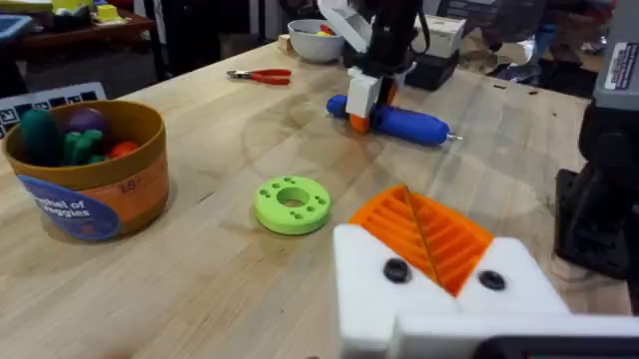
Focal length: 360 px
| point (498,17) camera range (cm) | 113.8 |
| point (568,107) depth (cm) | 76.8 |
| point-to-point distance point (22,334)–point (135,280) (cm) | 8.7 |
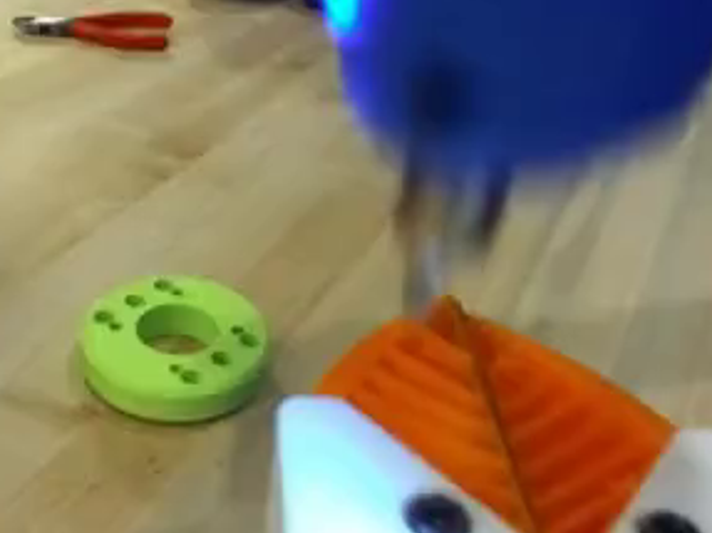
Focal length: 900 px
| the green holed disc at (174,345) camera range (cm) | 42.8 |
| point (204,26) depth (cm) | 80.0 |
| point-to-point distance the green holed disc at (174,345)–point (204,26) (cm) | 45.2 |
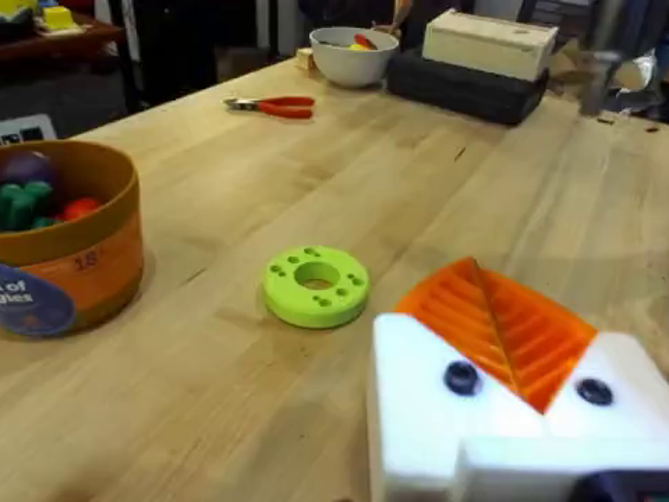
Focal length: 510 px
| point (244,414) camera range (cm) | 33.4 |
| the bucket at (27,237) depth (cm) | 31.7 |
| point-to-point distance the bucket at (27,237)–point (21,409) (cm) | 11.1 |
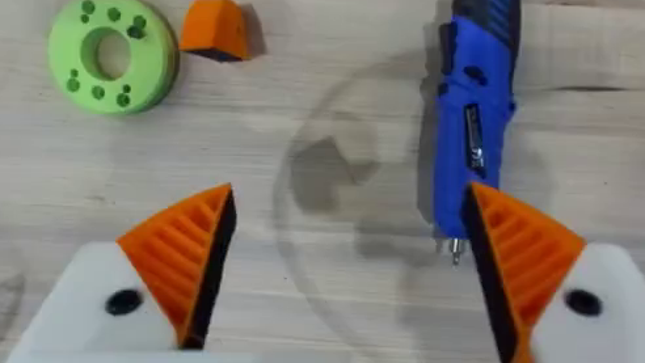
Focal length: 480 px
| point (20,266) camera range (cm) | 40.9 |
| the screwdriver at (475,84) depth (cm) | 31.5 |
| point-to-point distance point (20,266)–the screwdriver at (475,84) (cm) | 38.9 |
